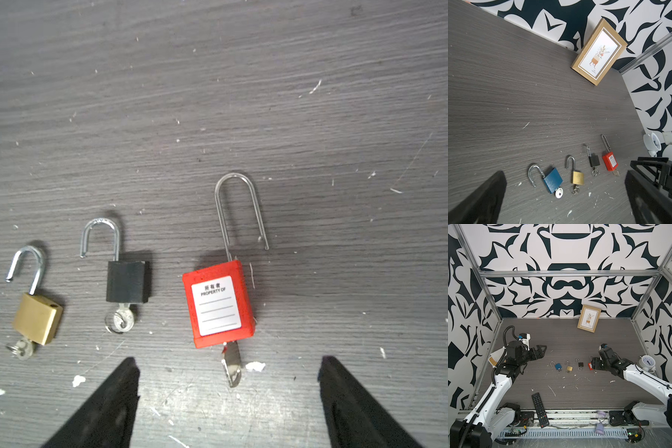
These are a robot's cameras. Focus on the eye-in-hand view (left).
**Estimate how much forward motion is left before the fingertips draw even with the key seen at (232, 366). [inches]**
1.9

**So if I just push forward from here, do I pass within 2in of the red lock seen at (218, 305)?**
Yes

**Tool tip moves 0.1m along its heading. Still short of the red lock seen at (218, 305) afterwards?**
No

